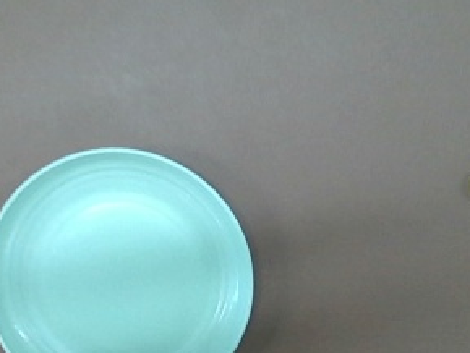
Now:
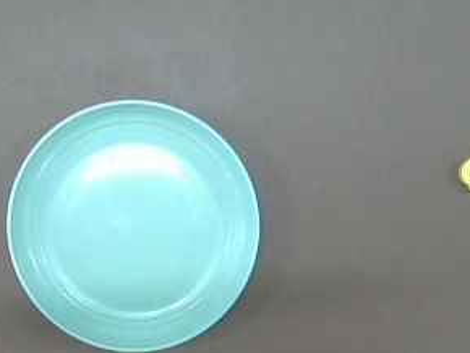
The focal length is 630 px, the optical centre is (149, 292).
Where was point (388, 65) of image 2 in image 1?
[380, 75]
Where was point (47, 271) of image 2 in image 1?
[34, 335]
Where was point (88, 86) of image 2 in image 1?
[54, 136]
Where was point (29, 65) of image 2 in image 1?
out of view
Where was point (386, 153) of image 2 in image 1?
[387, 172]
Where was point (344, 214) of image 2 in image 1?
[347, 243]
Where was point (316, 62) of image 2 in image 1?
[299, 81]
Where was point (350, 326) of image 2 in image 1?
out of view
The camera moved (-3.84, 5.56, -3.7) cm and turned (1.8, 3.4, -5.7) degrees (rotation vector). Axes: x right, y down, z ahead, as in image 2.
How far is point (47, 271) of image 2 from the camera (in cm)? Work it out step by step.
In image 1: (34, 335)
Lens distortion: small
Corrected for the turn = (34, 335) rotated by (-1.8, -3.4, 5.7) degrees = (-10, 342)
Shift in y = 342 - 271 = 71 px
Pixels from centre = 342 - 292 = 50 px
Depth = (focal length × move down - pixels from centre × move ahead) / shift = (630 × 5.56 - 50 × (-3.7)) / 71 = (3502.8 - (-185)) / 71 = 3687.8 / 71 = 51.9 cm
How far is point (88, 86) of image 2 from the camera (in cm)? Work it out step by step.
In image 1: (54, 136)
Lens distortion: small
Corrected for the turn = (54, 136) rotated by (-1.8, -3.4, 5.7) degrees = (31, 145)
Shift in y = 145 - 86 = 59 px
Pixels from centre = 145 - 292 = -147 px
Depth = (focal length × move down - pixels from centre × move ahead) / shift = (630 × 5.56 - (-147) × (-3.7)) / 59 = (3502.8 - 543.9) / 59 = 2958.9 / 59 = 50.2 cm
